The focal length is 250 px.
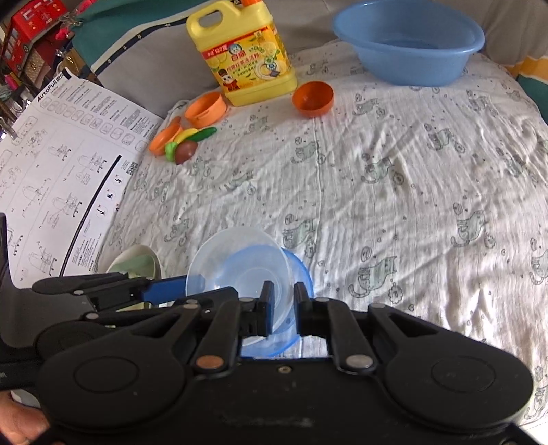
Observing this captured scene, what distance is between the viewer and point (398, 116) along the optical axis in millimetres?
317

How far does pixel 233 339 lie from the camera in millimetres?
66

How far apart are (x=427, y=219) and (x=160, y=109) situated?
788 mm

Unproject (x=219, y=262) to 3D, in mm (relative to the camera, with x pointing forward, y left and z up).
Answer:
(181, 47, -27)

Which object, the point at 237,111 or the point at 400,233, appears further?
the point at 237,111

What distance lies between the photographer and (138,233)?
40.4 cm

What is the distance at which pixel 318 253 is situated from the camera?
26.3cm

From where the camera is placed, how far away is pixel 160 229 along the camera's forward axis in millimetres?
378

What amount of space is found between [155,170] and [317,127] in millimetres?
348

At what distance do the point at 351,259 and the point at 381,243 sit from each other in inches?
1.35

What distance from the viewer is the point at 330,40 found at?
0.445m

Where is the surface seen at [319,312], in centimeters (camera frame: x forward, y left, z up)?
(9.8, -1.5, -3.5)

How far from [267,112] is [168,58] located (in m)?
0.386

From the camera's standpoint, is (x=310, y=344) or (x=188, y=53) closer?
(x=310, y=344)

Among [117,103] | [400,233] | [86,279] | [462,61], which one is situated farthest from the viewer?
[117,103]

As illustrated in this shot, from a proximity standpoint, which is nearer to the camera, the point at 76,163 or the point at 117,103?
the point at 76,163

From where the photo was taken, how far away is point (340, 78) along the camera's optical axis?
40.5cm

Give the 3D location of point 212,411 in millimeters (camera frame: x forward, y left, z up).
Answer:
(40, 14, -37)

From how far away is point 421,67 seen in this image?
0.282m

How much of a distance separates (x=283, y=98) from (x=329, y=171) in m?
0.216

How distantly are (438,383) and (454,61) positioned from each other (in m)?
0.411

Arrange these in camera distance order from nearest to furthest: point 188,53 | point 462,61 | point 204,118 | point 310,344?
point 310,344 < point 462,61 < point 204,118 < point 188,53

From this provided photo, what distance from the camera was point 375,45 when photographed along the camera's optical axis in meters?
0.274
